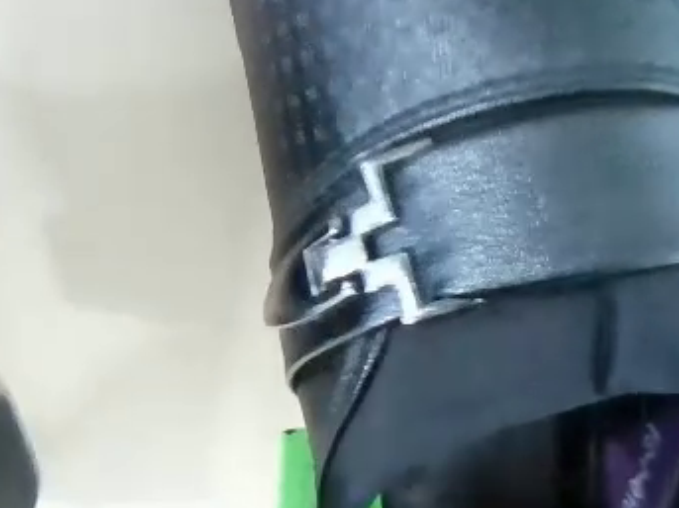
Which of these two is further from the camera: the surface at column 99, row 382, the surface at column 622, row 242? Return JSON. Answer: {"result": "surface at column 99, row 382"}
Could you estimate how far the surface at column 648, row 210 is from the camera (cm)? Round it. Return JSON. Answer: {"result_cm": 9}
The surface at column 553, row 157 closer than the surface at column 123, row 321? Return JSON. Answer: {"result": true}
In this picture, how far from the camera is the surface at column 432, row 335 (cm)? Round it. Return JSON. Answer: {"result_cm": 9}
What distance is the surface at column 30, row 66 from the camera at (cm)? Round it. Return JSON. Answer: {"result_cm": 16}
